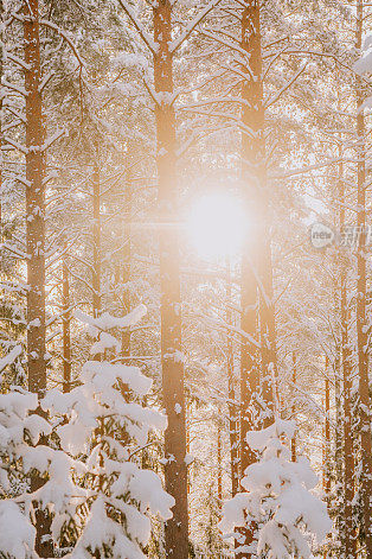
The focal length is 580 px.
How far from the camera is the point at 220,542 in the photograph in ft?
74.0

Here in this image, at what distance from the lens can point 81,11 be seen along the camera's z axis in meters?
10.3

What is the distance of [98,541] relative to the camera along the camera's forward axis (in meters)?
4.52

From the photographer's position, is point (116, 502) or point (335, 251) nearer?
point (116, 502)

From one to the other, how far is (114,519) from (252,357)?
5.59m

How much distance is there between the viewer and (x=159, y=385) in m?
16.7

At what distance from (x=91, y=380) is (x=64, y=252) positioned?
9879 mm

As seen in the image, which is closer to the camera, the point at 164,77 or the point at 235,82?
the point at 164,77

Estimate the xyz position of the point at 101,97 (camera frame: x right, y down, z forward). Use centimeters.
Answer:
(-199, -427, 1333)

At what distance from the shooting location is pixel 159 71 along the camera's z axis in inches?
302

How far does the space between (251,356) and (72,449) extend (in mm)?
5521

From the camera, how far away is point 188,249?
12.0 m

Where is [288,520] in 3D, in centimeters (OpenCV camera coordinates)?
(77, 180, 453)

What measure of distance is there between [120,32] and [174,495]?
368 inches

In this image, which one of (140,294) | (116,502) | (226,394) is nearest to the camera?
(116,502)

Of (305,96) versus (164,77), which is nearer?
(164,77)

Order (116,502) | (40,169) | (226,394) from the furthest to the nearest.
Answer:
(226,394), (40,169), (116,502)

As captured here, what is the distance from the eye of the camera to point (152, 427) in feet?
16.9

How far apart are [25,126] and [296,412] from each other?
657 inches

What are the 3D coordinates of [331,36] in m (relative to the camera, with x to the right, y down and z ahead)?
(2.73, -4.57, 10.60)

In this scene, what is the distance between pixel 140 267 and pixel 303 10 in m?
9.56

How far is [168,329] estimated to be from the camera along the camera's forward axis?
7653 millimetres

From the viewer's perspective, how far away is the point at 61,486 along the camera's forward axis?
461 cm
